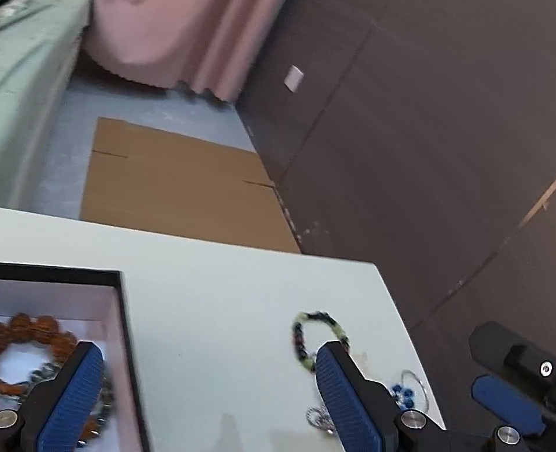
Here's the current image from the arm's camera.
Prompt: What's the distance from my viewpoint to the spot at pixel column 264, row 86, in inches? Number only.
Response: 61.3

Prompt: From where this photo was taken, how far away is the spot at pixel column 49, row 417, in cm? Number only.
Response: 6.2

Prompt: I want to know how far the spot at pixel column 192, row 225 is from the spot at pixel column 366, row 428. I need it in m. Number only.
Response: 0.978

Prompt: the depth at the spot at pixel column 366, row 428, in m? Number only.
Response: 0.075

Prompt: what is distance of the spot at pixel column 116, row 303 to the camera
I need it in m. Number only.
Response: 0.188

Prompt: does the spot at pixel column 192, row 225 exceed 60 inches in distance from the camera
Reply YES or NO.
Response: NO

